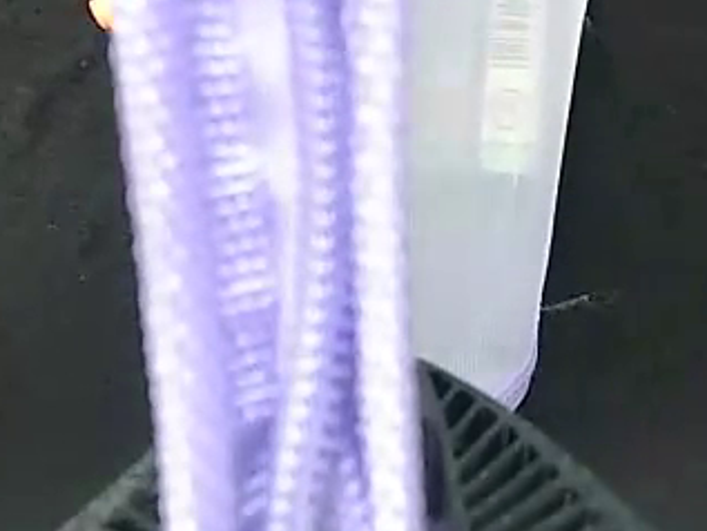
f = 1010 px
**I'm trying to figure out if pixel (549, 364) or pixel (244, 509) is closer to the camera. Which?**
pixel (244, 509)

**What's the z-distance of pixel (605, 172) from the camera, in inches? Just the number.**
10.5

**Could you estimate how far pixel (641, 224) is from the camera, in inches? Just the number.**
10.5

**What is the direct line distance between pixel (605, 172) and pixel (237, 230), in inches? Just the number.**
7.2

